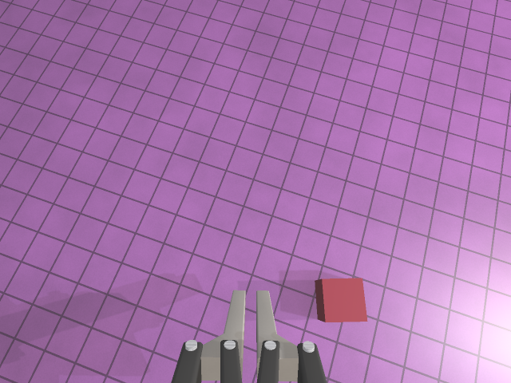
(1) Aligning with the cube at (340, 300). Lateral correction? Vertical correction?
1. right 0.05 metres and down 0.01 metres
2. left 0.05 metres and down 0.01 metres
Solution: 1.
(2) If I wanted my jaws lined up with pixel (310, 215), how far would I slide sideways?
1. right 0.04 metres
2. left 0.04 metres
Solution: 1.
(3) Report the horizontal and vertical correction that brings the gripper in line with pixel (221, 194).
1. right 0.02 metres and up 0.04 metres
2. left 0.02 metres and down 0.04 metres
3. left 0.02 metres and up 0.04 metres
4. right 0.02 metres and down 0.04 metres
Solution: 3.
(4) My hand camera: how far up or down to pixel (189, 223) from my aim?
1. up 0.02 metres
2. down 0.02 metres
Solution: 1.
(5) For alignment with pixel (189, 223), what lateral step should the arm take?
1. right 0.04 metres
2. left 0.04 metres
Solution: 2.
